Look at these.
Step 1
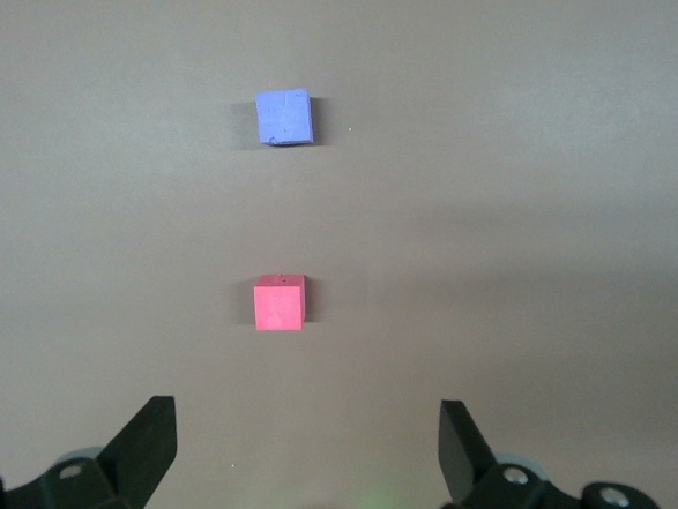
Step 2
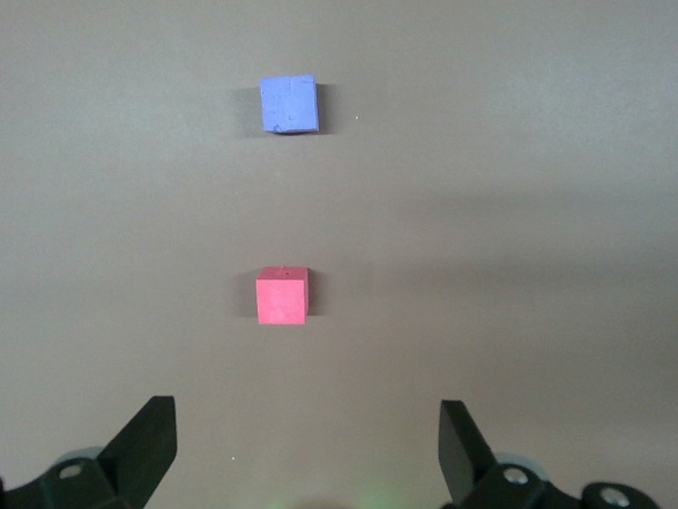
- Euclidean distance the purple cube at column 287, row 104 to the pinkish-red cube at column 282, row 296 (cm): 22.9
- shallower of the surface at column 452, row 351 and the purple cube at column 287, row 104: purple cube at column 287, row 104
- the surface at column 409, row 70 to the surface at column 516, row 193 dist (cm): 21.0
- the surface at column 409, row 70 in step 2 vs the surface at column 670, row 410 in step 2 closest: surface at column 409, row 70 in step 2
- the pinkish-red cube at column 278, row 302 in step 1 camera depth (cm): 57.5
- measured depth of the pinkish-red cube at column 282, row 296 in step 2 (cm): 56.0
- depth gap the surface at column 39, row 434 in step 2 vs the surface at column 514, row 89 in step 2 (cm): 11.0
